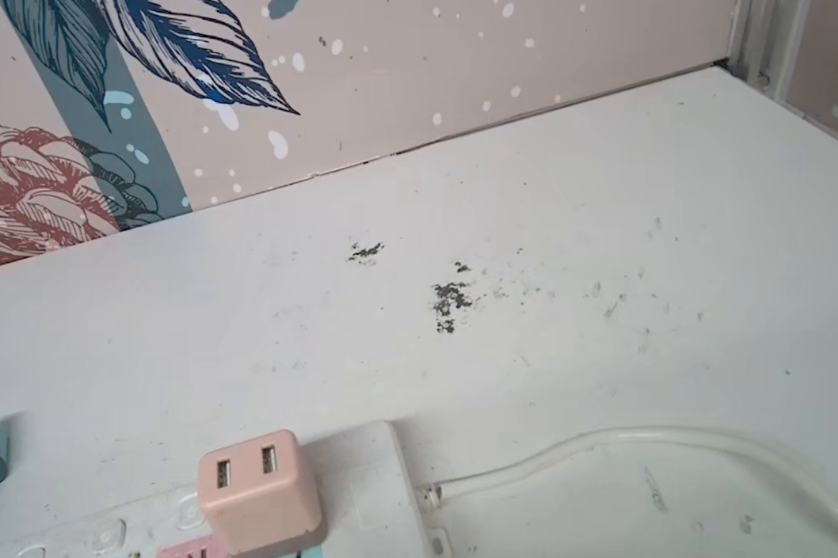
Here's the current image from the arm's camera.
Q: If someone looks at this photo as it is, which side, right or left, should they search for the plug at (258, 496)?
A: left
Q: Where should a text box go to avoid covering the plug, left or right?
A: right
